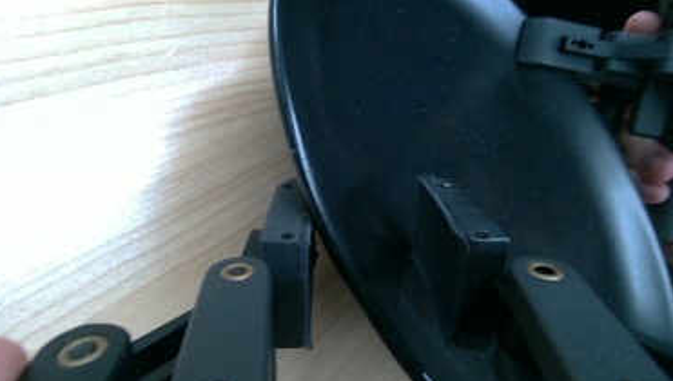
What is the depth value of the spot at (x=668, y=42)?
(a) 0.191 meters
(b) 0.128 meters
(a) 0.191 meters
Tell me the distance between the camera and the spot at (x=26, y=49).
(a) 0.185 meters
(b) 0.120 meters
(b) 0.120 meters
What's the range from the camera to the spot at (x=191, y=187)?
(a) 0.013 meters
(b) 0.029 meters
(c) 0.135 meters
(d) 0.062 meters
(c) 0.135 meters
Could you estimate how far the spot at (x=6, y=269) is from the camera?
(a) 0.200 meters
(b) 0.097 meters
(b) 0.097 meters
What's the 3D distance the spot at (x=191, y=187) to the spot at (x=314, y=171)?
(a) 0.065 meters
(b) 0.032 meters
(a) 0.065 meters
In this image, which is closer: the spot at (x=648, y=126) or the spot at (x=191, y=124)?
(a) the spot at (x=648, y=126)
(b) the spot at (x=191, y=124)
(b) the spot at (x=191, y=124)
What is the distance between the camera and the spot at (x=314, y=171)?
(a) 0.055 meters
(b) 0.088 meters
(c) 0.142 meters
(b) 0.088 meters
